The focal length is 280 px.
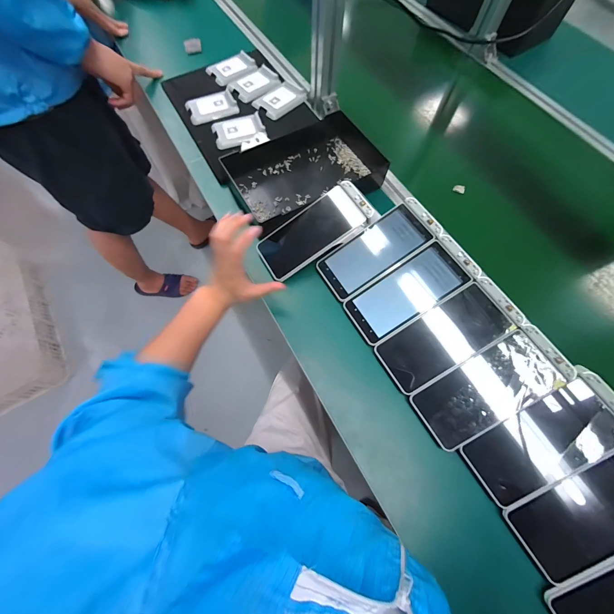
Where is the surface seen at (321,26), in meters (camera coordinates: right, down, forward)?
(0.024, -0.477, 0.475)

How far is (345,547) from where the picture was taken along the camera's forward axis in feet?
0.827

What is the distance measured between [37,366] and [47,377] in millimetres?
67

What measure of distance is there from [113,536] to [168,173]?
1.486 meters

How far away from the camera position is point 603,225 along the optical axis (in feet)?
2.173

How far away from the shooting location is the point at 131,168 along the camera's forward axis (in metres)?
0.772

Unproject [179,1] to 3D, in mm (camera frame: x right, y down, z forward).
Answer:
(-386, -923, 842)

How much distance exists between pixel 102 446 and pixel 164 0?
1232mm

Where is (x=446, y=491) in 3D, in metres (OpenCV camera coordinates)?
(0.190, 0.251, 0.379)

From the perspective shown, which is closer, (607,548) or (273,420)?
(607,548)

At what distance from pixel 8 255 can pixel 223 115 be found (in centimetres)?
128.0

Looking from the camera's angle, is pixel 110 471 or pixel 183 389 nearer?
pixel 110 471

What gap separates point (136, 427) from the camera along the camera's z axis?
0.958ft

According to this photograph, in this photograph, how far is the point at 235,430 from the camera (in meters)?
1.143

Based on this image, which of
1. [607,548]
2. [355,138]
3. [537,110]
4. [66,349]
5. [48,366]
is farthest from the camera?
[66,349]

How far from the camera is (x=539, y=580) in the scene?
316 millimetres

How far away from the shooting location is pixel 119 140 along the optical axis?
746mm

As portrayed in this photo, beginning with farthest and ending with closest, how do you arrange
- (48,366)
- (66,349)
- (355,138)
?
(66,349), (48,366), (355,138)

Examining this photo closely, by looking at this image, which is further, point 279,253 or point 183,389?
point 279,253

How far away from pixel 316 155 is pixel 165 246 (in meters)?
1.070

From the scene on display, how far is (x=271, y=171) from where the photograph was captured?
53.5 centimetres

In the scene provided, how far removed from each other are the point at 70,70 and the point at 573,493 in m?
1.026

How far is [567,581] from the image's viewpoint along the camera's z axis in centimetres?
30.2
